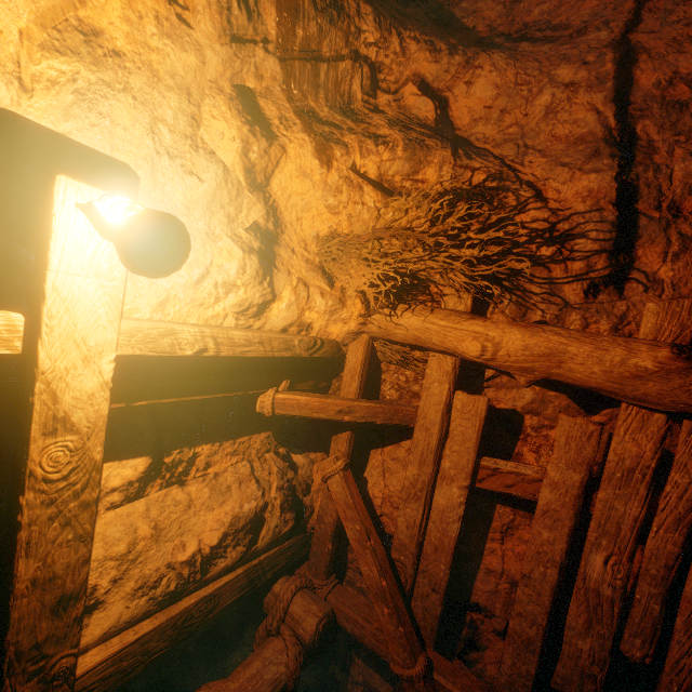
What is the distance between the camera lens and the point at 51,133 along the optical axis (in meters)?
1.61

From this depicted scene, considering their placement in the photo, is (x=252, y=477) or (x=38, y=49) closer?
(x=38, y=49)

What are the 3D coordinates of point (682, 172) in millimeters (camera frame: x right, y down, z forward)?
(2316, -1193, 2379)

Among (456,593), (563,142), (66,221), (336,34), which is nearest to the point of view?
(66,221)

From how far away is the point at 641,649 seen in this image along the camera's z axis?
2.11 m

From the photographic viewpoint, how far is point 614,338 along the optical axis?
2039 millimetres

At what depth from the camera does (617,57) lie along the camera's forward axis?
2.55 meters

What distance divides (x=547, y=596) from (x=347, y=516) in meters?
1.49

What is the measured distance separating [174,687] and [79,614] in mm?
1973

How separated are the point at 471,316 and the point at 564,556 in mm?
1734

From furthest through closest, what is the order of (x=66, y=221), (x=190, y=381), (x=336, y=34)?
(x=336, y=34)
(x=190, y=381)
(x=66, y=221)

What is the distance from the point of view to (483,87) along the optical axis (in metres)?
2.83

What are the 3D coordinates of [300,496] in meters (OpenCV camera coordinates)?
(-0.44, 1.43, 3.28)

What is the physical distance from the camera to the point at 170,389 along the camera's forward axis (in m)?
2.05

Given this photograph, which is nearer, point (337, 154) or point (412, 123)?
point (337, 154)

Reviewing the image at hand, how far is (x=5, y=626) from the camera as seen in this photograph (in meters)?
1.44

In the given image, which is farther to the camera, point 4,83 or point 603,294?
point 603,294

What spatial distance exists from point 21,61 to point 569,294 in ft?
11.4

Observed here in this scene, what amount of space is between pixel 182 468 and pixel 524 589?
2591mm

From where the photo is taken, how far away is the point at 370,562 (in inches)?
108

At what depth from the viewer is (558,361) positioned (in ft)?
7.08

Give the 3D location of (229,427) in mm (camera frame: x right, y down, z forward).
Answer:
(-937, 658, 2789)

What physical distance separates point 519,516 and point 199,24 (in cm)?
413
